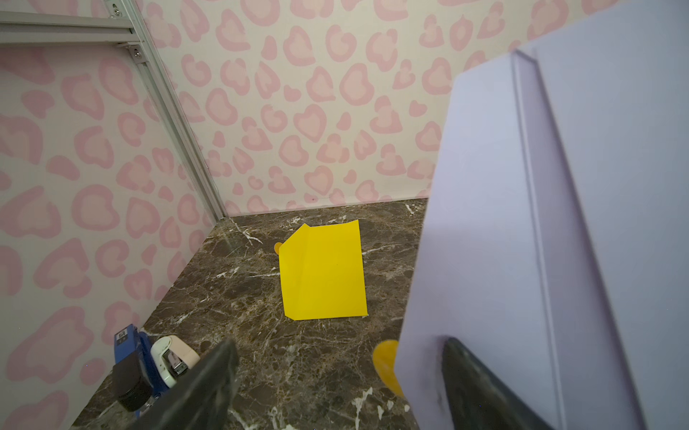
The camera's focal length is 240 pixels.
> Camera-wise, the point at (558, 104) or the point at (82, 48), which is closer? Tell me briefly.
That would be the point at (558, 104).
> The point at (169, 197) farther than the point at (91, 400) by? Tell me briefly.
That's about 20.6 cm.
> For this photo, is the point at (131, 379) or the point at (195, 239) closer to the camera? Tell me briefly.
The point at (131, 379) is nearer the lens.
> What's the camera's distance to the point at (239, 168)? Tell me briefly.
Roughly 59.4 cm.
> In the actual world, the point at (169, 197) is how far from the point at (558, 104)? Tell me briefly.
Close to 61.8 cm.
